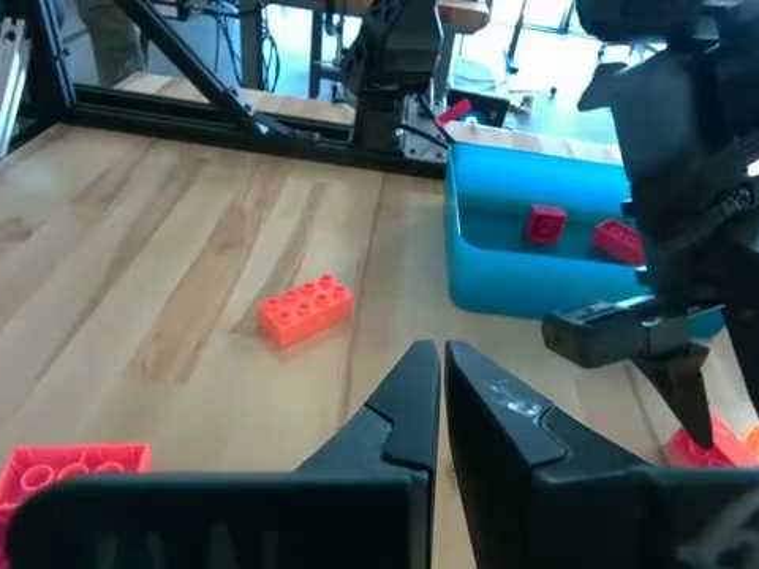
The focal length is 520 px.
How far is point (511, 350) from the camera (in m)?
0.394
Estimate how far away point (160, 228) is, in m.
0.454
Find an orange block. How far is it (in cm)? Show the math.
Position in the image: (298, 313)
Edges: (262, 328), (348, 291)
Size in pixels = √((348 − 262)² + (328 − 291)²) = 94 px
Physical size ≈ 6.7 cm
Depth = focal length × physical size / size in pixels = 520 × 6.7 / 94 = 37.1 cm
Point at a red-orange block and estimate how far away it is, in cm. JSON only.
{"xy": [41, 465], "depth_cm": 25.5}
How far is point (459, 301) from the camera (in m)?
0.419
